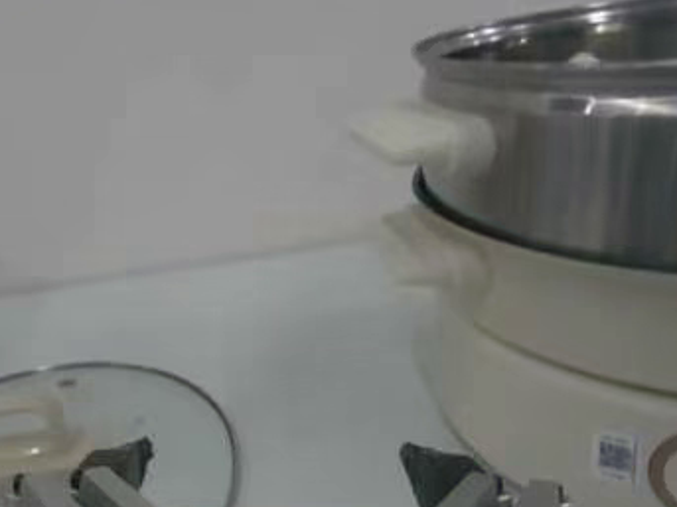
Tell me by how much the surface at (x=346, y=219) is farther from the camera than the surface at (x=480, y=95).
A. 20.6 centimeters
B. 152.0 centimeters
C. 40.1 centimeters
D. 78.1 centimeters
C
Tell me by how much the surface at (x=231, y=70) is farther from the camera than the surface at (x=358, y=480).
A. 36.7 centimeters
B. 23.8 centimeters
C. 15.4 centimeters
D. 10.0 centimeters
B
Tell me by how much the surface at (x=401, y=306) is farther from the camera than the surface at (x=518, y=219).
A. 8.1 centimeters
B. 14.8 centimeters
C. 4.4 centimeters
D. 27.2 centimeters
D
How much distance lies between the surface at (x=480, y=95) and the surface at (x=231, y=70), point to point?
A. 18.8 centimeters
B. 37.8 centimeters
B
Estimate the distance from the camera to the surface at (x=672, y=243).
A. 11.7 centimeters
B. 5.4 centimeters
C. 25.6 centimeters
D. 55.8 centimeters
C
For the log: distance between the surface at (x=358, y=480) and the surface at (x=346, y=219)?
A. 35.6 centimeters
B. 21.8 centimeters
A
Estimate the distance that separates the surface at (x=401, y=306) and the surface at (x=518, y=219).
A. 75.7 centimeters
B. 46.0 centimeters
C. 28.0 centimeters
C
